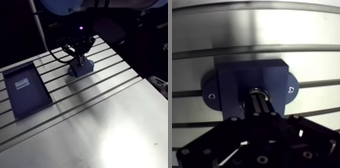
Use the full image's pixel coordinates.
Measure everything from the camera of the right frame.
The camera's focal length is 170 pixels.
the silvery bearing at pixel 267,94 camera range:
18 cm
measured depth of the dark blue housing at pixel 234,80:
18 cm
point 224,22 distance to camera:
17 cm
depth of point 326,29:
20 cm
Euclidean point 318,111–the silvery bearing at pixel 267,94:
12 cm
